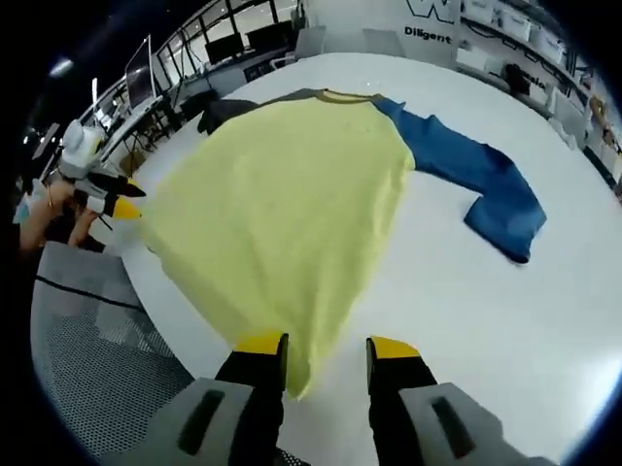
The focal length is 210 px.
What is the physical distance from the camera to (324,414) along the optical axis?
0.350ft

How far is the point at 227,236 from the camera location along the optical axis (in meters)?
0.189

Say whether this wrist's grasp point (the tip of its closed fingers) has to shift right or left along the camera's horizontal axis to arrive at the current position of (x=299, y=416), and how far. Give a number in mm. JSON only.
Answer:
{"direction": "left", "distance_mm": 28}

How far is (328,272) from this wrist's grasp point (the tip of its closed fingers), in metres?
0.044

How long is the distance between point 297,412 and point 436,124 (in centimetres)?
38.9

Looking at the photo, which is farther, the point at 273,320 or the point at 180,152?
the point at 180,152

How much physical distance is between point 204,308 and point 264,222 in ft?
0.327

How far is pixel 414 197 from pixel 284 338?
0.171 metres

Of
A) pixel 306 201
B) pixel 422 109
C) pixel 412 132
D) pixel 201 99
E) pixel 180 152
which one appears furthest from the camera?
pixel 201 99

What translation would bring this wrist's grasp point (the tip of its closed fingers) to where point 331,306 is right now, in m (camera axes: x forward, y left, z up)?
(0.014, 0.005, 0.010)

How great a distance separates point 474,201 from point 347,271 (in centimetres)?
16.4

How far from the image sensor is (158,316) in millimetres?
157

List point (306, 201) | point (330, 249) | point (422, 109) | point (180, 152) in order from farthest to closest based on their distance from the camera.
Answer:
point (180, 152) → point (422, 109) → point (306, 201) → point (330, 249)

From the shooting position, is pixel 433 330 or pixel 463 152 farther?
pixel 463 152

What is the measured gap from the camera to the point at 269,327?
0.142 meters

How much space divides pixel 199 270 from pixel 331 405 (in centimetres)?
16.7

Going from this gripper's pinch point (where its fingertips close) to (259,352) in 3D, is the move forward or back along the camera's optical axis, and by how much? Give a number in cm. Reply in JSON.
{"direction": "back", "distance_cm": 4.2}

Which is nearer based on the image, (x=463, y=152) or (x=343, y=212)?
(x=343, y=212)

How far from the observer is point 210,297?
16.0cm

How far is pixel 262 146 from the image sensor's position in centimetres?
25.9

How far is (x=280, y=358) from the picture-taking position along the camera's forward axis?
83mm

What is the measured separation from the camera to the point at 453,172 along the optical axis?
0.638ft

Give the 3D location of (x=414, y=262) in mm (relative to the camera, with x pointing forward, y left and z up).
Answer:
(156, -75, -16)

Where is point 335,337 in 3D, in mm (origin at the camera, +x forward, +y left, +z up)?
(135, -9, -67)

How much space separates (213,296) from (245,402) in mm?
133

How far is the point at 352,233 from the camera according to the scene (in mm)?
172

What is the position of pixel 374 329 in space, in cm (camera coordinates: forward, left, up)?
(13.5, -3.7, -6.2)
